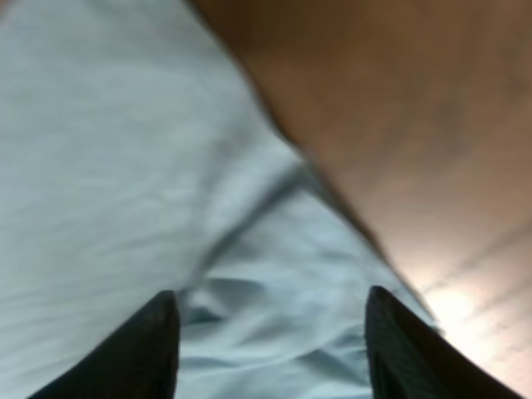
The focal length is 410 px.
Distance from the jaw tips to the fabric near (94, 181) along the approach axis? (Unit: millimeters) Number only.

116

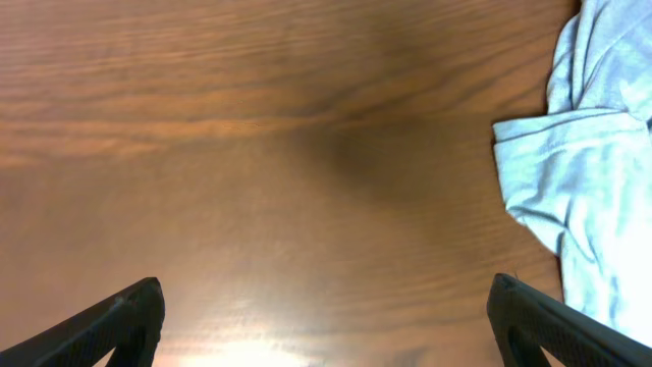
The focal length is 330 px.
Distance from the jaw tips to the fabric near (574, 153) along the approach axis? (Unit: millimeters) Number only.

169

